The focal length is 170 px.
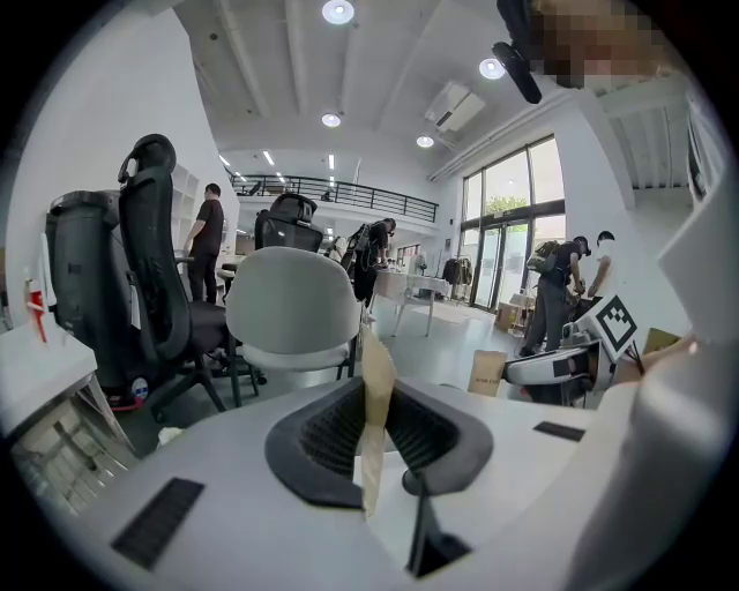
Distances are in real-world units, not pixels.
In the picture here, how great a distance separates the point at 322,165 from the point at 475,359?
622.0cm

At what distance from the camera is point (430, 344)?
1.843 metres

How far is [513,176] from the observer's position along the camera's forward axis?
3051 mm

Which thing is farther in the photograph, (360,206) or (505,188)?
(360,206)

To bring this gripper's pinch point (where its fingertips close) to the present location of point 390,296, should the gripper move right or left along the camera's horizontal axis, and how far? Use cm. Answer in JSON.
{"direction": "right", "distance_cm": 24.8}

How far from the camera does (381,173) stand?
15.900ft

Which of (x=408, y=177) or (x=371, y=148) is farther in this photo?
(x=408, y=177)

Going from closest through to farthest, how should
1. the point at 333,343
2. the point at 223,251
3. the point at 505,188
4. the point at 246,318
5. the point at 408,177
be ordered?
1. the point at 246,318
2. the point at 333,343
3. the point at 223,251
4. the point at 505,188
5. the point at 408,177

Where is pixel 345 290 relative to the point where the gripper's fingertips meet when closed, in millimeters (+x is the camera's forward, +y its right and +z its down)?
(325, -65, -63)

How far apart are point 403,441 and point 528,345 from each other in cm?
257.4

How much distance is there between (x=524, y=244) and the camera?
306.4 centimetres

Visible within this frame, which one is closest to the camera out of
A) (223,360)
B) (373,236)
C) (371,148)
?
(223,360)

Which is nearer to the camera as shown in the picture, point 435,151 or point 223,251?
point 223,251

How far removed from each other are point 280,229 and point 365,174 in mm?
5182

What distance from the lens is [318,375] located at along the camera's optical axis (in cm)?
109.7

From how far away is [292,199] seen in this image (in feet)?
2.911

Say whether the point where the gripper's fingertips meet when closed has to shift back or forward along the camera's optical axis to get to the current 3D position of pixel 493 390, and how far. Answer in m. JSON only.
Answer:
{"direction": "forward", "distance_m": 0.079}

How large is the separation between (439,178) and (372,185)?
235.2cm

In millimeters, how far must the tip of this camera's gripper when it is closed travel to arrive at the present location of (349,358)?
591

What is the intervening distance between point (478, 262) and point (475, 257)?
197mm

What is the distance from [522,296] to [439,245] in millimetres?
3211

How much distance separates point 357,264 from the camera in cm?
222.5

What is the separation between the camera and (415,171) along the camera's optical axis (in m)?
4.944

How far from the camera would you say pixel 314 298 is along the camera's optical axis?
0.389m

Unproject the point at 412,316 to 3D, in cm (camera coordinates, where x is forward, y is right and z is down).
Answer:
(299.8, 77.6, 40.0)

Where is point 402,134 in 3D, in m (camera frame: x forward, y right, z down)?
(4.180, 1.034, -4.909)

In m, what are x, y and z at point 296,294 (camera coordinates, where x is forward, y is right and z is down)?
(0.370, -0.161, 0.002)
